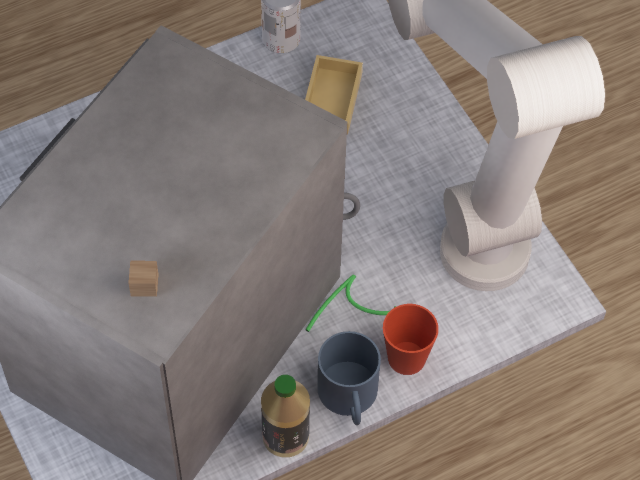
The tray seen at <335, 86> closer than 2 meters to the lens?
1) No 2) Yes

1)

Depth reading at the mug seen at <348, 374>?
1) 1.25 meters 2) 2.48 meters

2)

In this image, which is closer: pixel <82, 433> or pixel <115, 328>?
1) pixel <115, 328> 2) pixel <82, 433>

1)

What's the camera-distance offset of pixel <222, 434> beyond pixel <527, 77>?
1) 0.36 meters 2) 0.62 meters 3) 1.09 meters

1)

